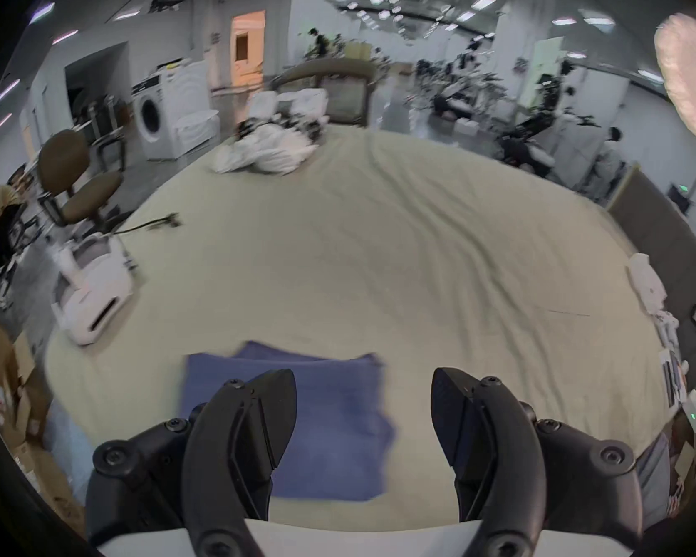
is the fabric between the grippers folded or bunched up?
It's folded into a roughly rectangular shape.

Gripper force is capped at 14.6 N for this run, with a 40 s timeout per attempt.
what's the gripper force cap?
14.6 N

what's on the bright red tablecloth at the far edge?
The table cover is pale cream-green, not red, and there's a pile of white stuff at its far edge.

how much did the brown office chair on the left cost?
Can't tell that from a photo.

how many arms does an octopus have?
Eight

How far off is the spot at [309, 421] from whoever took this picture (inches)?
Approximately 9.9 inches.

